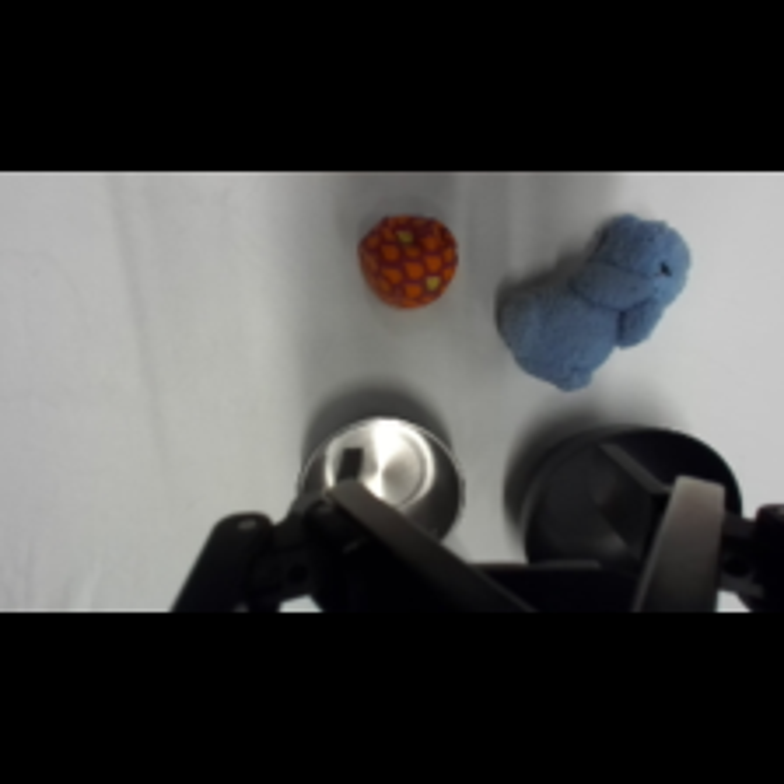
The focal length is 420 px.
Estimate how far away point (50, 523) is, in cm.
37.6
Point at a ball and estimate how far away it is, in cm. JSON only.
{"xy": [411, 260], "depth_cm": 28.8}
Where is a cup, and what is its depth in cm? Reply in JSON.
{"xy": [383, 467], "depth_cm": 37.7}
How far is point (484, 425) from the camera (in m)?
0.374
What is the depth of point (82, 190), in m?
0.316
